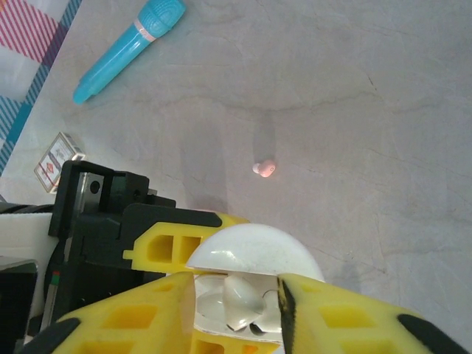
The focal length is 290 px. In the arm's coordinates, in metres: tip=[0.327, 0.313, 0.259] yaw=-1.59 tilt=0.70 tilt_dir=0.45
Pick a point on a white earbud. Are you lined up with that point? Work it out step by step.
White earbud: at (240, 293)
Going straight down, the gripper lands at: (245, 282)
Error right in the picture ≈ -0.002 m
Error up in the picture ≈ -0.003 m
Picture right, in the arm's axes = (cos(yaw), sin(yaw)) = (cos(-1.59), sin(-1.59)) = (-0.019, -1.000)
Picture up, in the arm's axes = (-sin(yaw), cos(yaw)) = (1.000, -0.019)
Move = error right × picture right + error up × picture up = -0.002 × (-0.019, -1.000) + (-0.003) × (1.000, -0.019) = (-0.003, 0.002) m
Target = tip + move = (0.327, 0.313) + (-0.003, 0.002) = (0.324, 0.315) m
Length of the move = √((-0.003)² + 0.002²) = 0.004 m
Lined up (within 0.02 m)? 0.004 < 0.02, so yes
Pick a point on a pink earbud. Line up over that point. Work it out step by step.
Pink earbud: at (263, 169)
Going straight down, the gripper lands at: (245, 282)
Error right in the picture ≈ -0.055 m, after correcting for the viewing angle (in raw pixels, the point is right of the landing spot)
Error up in the picture ≈ 0.083 m
Picture right, in the arm's axes = (cos(yaw), sin(yaw)) = (cos(-1.59), sin(-1.59)) = (-0.019, -1.000)
Picture up, in the arm's axes = (-sin(yaw), cos(yaw)) = (1.000, -0.019)
Move = error right × picture right + error up × picture up = -0.055 × (-0.019, -1.000) + 0.083 × (1.000, -0.019) = (0.084, 0.053) m
Target = tip + move = (0.327, 0.313) + (0.084, 0.053) = (0.411, 0.366) m
Length of the move = √(0.084² + 0.053²) = 0.099 m
Lined up before moving (within 0.02 m)? 0.099 ≥ 0.02, so no
